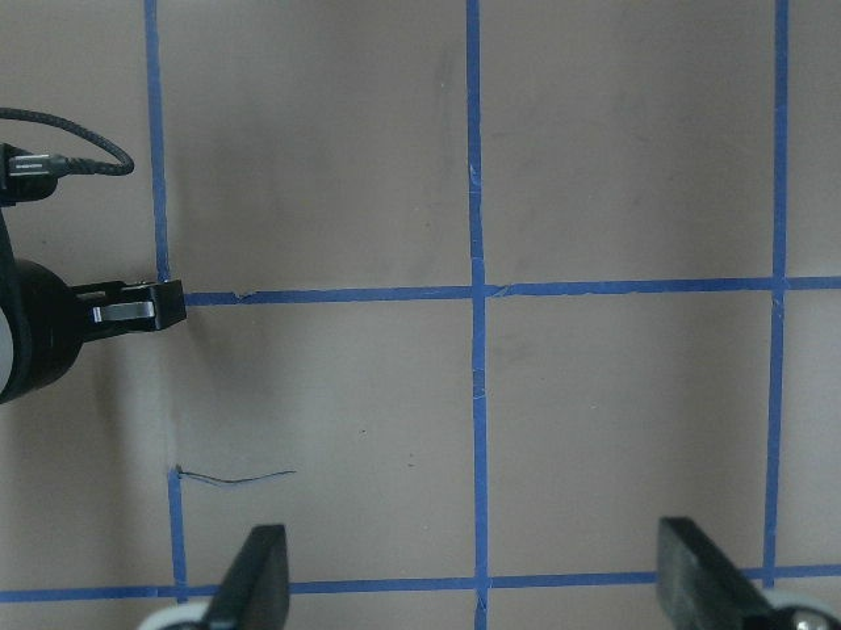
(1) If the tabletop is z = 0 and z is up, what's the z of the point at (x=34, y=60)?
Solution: Its height is 0.0 centimeters.
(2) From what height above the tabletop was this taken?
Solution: The camera is at 48.1 centimeters.
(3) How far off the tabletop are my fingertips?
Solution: I'd estimate 32.7 centimeters.
